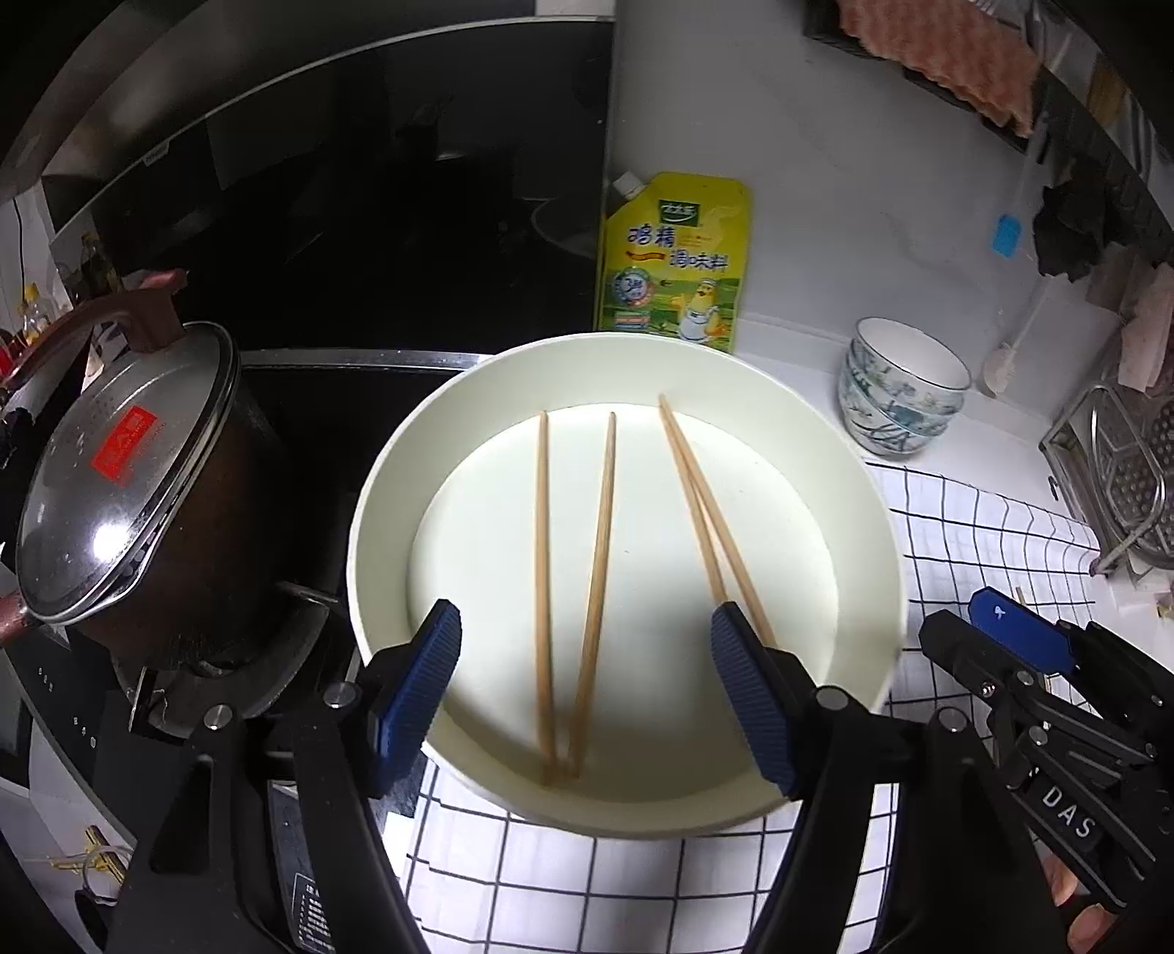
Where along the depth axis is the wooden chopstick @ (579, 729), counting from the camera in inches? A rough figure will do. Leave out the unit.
8

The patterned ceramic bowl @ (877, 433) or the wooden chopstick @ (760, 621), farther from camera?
patterned ceramic bowl

